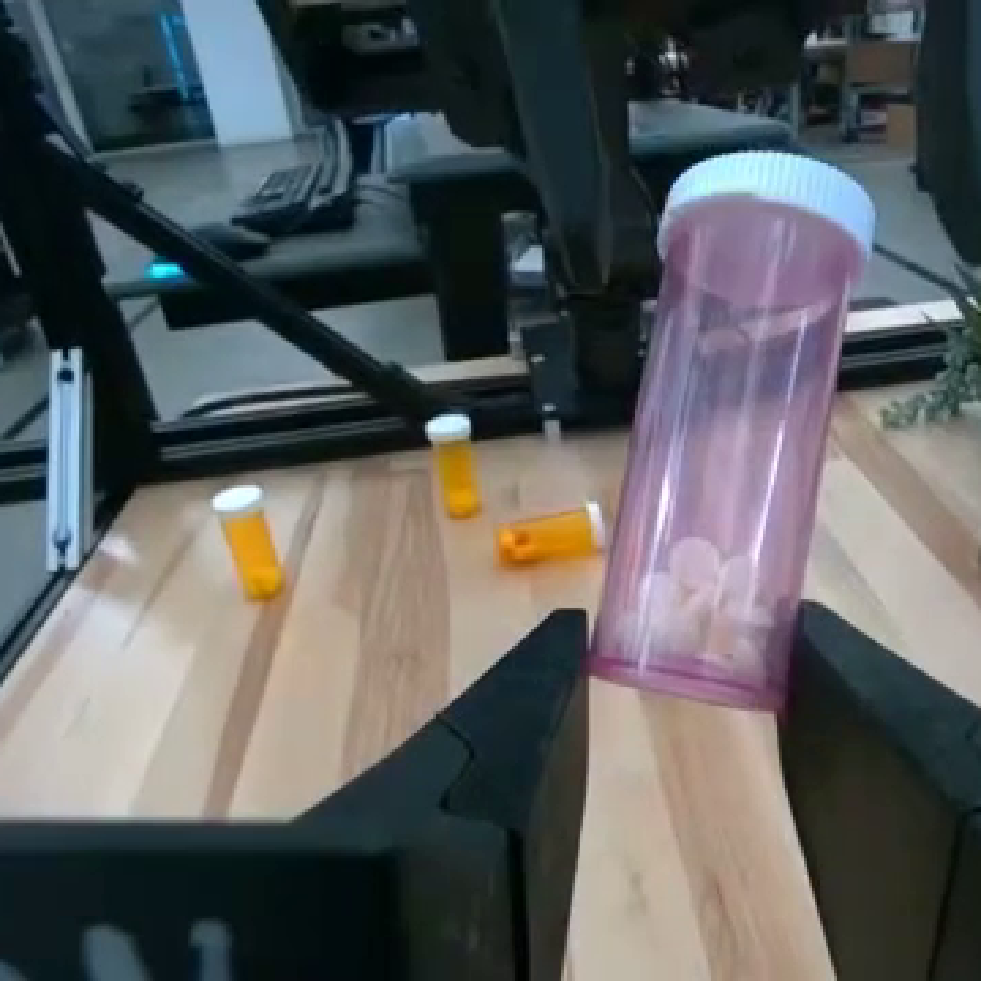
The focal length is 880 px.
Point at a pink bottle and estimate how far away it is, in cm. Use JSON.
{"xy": [772, 219], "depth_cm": 10.5}
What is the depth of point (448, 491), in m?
0.563
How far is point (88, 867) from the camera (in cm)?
3.4
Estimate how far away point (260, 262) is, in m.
0.994
